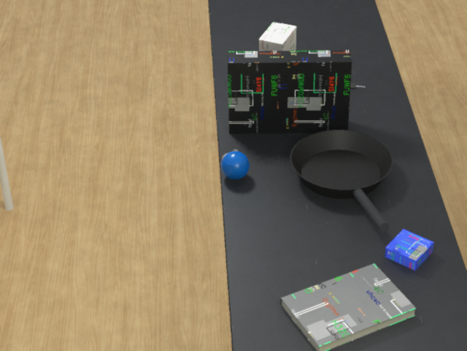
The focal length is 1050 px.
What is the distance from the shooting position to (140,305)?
10.821ft

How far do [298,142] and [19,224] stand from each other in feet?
4.725

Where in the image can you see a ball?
(235, 165)

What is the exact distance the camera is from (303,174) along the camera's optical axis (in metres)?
2.487

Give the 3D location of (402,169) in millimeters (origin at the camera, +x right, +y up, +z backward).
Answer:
(401, 15, -2504)

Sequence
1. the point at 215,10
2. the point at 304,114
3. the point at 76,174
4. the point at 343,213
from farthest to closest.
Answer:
the point at 76,174
the point at 215,10
the point at 304,114
the point at 343,213

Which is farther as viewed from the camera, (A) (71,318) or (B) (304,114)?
(A) (71,318)

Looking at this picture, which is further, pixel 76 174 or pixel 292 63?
pixel 76 174

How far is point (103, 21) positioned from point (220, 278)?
1.807 metres

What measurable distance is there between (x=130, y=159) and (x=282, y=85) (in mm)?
1473

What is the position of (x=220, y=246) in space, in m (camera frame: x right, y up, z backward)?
(-0.045, -0.237, -3.515)

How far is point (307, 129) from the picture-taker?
262.4 cm

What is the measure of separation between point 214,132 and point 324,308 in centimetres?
200.9

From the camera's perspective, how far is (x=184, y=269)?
3.428m

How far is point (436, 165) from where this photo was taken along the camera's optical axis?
3857mm

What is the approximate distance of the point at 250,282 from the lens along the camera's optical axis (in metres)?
2.198

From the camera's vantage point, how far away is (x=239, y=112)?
2596 millimetres

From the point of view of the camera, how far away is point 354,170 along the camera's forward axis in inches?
98.34
